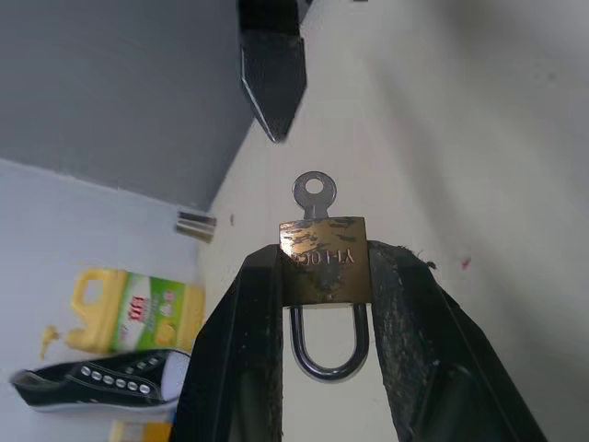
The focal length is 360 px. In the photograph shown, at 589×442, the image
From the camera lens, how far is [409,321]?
2.56 inches

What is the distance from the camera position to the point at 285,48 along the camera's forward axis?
12.5 centimetres

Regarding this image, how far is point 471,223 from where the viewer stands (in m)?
0.163

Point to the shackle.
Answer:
(329, 344)

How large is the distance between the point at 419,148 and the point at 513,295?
100 millimetres

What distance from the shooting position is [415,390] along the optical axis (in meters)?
0.063

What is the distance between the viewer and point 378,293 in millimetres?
86

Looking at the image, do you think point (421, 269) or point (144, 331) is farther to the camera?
point (144, 331)

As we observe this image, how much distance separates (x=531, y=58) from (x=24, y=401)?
60.6cm

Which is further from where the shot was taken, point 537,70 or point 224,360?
point 537,70

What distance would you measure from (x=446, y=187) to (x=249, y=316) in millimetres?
146

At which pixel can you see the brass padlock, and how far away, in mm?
[324,260], 92 mm

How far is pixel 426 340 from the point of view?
0.061 meters

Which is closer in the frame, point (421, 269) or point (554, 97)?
point (421, 269)

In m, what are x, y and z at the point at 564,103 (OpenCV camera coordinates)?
(0.103, -0.045, 0.137)

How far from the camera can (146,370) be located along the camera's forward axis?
17.83 inches

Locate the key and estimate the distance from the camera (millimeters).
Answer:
[312,195], 110 millimeters

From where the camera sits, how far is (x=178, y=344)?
521mm

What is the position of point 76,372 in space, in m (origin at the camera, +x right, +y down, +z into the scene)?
(-0.258, 0.179, 0.426)

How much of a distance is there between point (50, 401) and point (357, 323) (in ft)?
1.510
